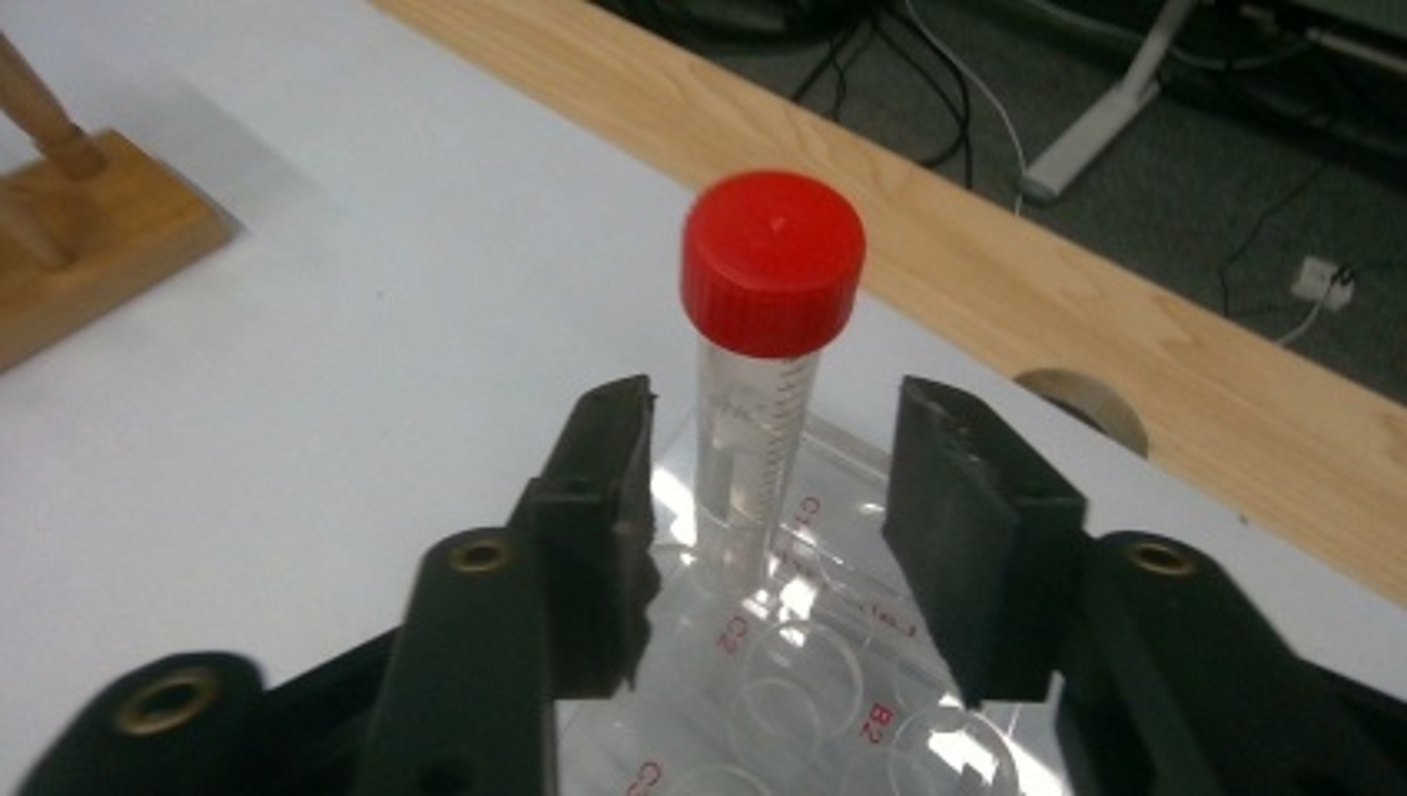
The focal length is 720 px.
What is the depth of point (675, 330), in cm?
23.5
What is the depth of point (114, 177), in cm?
24.6
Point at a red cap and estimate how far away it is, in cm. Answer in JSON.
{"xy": [774, 233], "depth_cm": 8.0}
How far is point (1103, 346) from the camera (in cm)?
26.1
